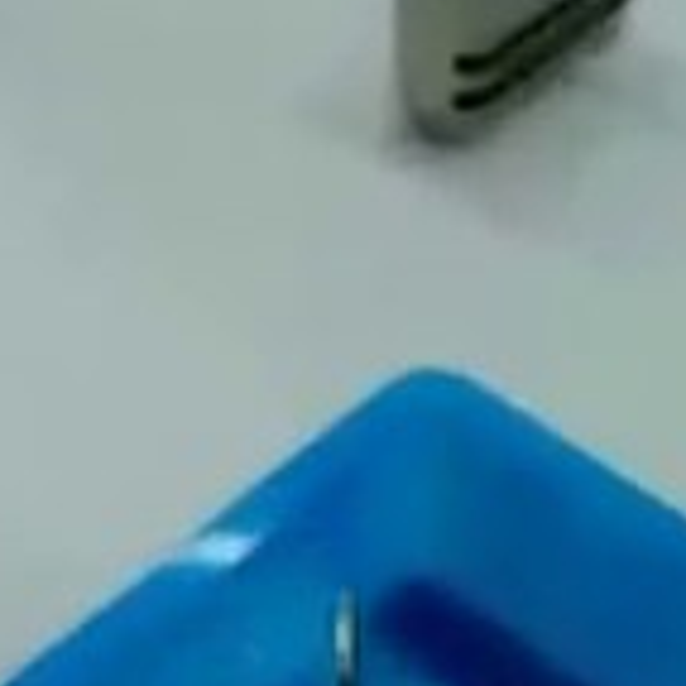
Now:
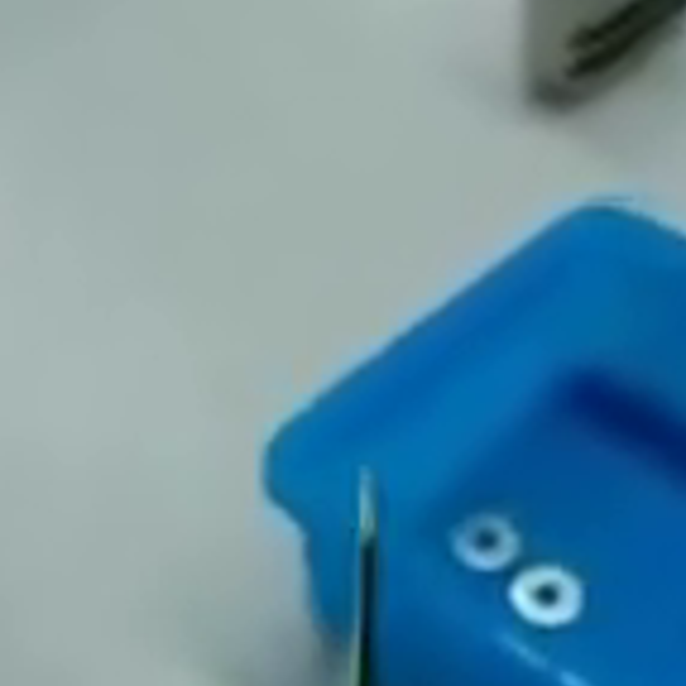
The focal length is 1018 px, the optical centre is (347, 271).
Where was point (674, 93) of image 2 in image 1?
[594, 117]
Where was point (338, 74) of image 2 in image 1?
[178, 95]
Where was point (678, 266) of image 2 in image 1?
[542, 455]
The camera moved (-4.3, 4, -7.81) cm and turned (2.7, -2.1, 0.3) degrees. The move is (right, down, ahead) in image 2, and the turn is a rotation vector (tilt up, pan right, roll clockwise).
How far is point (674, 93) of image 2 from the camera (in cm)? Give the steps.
In image 1: (594, 117)
Lens distortion: too large to triangulate
Depth ≈ 41.7 cm
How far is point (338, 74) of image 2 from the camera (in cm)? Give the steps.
In image 1: (178, 95)
Lens distortion: small
Without the rotation = (178, 95) rotated by (-2.7, 2.1, -0.3) degrees = (216, 146)
Disparity in x = 216 - 338 = -122 px
Pixels from centre = 216 - 347 = -131 px
Depth = (focal length × move right - pixels from centre × move ahead) / disparity = (1018 × (-4.3) - (-131) × (-7.81)) / (-122) = (-4377.4 - 1023.11) / (-122) = -5400.51 / (-122) = 44.3 cm
